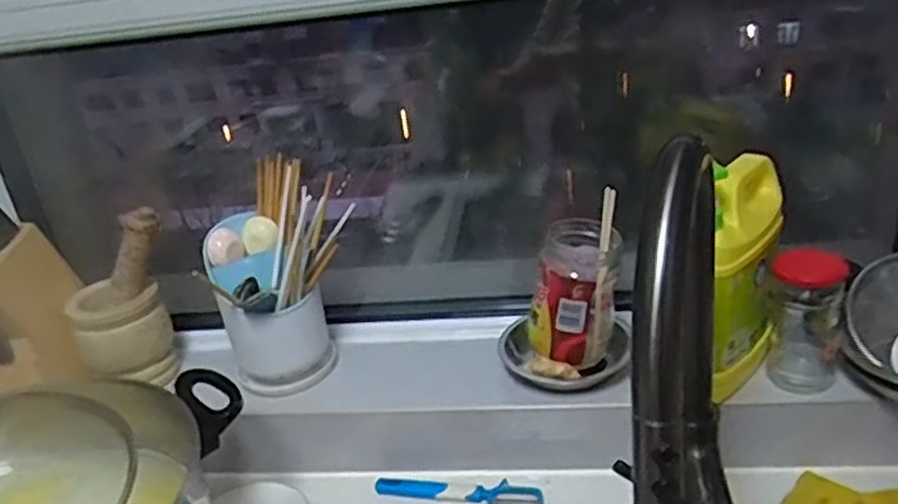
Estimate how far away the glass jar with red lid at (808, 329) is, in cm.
76.0
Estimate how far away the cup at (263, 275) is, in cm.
87.7
